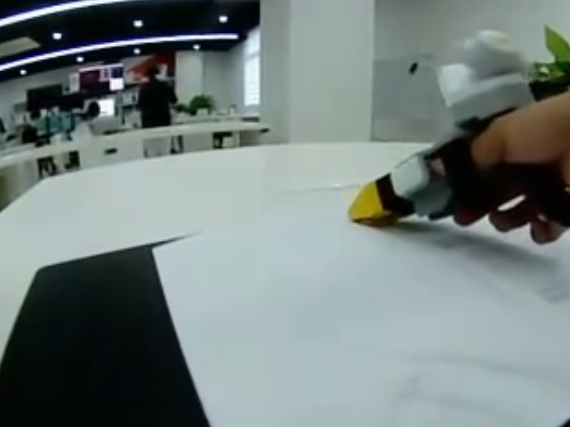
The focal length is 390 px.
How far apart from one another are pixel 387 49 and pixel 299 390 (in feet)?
13.795

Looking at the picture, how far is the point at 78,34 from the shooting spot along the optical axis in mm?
5514

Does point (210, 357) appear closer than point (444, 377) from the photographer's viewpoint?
No

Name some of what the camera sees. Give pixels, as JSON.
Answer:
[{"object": "black band", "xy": [569, 199]}]

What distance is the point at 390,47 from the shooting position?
12.224ft

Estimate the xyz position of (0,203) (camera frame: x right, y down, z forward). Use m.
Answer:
(-2.208, -0.194, 2.461)

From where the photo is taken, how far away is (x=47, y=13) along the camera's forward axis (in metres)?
3.966

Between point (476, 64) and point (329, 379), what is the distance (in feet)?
0.775

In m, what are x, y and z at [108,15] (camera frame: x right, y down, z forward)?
(-2.844, -3.290, 5.270)

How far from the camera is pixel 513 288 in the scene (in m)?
0.212

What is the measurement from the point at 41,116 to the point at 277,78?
13.109 feet

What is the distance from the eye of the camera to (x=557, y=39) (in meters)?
0.755

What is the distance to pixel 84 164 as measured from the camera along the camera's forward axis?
81.73 inches

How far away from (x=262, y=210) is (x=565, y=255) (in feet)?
1.001

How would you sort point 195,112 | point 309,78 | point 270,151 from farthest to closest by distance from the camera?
point 195,112 → point 309,78 → point 270,151

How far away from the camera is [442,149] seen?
258mm

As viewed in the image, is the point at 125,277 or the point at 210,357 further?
the point at 125,277

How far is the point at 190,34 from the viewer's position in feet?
20.849
